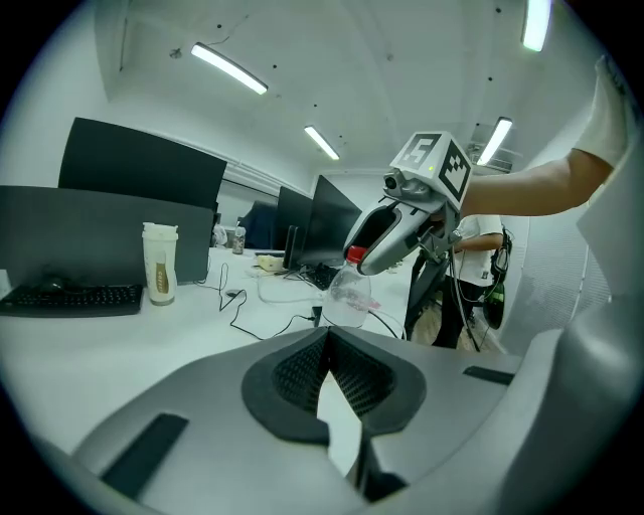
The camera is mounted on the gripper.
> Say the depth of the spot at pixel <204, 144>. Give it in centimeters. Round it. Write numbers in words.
one hundred eighty-three centimetres
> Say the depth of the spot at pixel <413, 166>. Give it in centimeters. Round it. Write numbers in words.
fifteen centimetres
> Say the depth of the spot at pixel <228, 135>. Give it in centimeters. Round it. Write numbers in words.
two hundred ten centimetres
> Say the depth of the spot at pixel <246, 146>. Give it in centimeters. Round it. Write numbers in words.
two hundred forty-six centimetres
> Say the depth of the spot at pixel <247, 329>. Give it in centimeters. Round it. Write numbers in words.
thirty centimetres
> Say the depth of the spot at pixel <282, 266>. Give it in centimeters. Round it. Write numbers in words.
eighty-one centimetres
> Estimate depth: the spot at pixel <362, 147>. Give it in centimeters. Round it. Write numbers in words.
three hundred twenty centimetres
